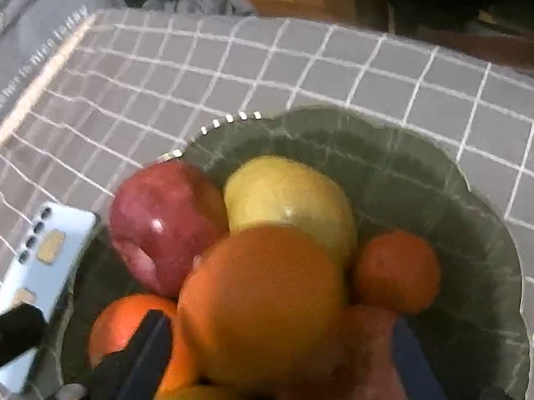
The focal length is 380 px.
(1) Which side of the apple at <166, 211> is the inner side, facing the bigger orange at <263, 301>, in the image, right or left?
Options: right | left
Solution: right
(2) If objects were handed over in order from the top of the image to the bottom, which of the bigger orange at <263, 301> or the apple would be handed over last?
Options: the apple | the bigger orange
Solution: the bigger orange
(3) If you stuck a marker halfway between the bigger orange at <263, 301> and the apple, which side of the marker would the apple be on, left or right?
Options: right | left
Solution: left
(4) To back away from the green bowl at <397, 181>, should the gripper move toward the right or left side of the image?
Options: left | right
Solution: left
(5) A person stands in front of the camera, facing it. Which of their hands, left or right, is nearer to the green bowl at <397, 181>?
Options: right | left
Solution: left
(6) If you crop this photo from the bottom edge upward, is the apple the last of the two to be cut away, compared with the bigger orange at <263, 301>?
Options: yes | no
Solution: yes
